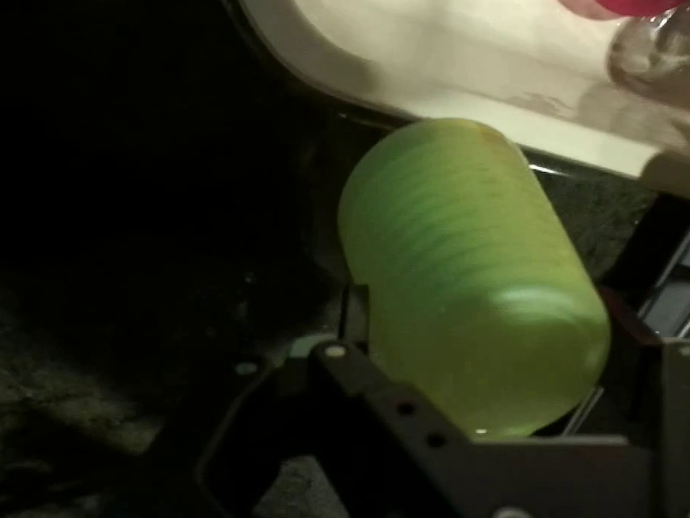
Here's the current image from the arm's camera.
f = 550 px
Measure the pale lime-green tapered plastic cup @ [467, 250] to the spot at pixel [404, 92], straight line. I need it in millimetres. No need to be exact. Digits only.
150
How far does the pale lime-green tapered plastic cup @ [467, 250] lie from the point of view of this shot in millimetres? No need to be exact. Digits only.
137
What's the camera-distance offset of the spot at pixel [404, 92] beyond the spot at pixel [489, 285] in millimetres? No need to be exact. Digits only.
136
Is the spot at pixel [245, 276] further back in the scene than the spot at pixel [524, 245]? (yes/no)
yes
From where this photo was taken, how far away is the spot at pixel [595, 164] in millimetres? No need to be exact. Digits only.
273
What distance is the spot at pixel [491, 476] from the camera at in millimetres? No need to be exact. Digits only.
76
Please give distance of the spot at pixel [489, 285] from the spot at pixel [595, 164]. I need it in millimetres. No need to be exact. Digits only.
180
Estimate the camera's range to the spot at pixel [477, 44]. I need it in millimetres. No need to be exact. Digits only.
421
